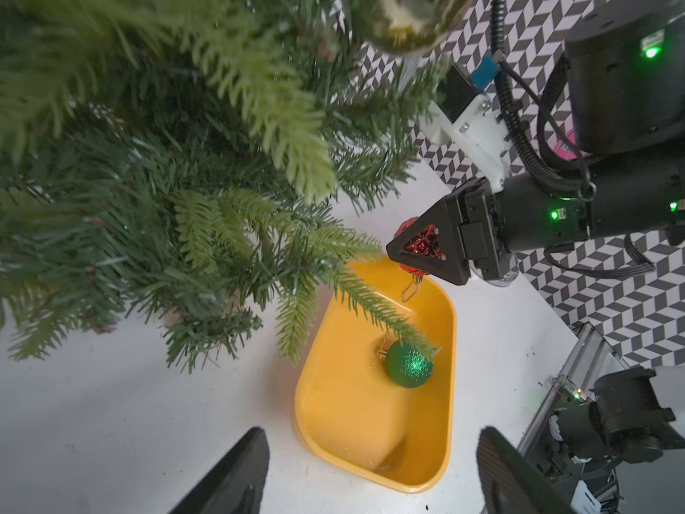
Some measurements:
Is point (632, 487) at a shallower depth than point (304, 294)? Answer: No
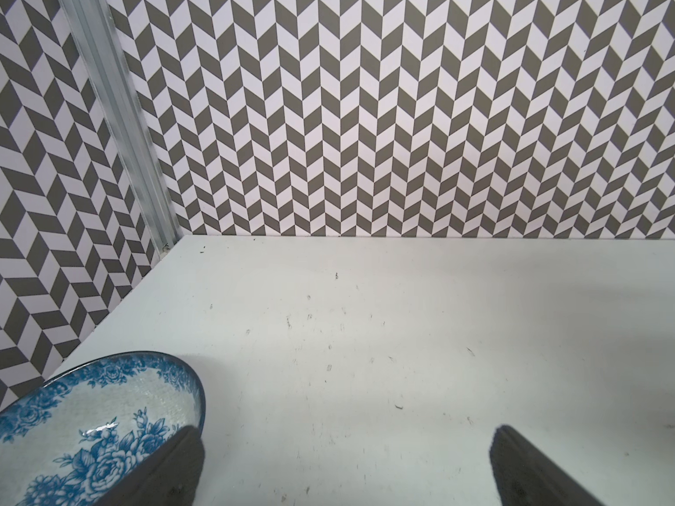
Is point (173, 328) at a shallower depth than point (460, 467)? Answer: No
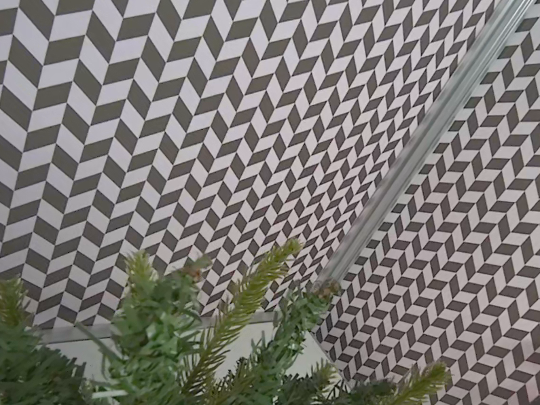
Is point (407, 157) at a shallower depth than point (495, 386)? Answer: No
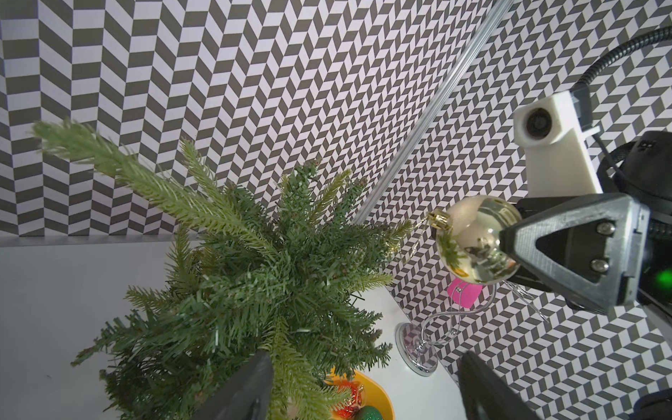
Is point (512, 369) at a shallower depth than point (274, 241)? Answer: No
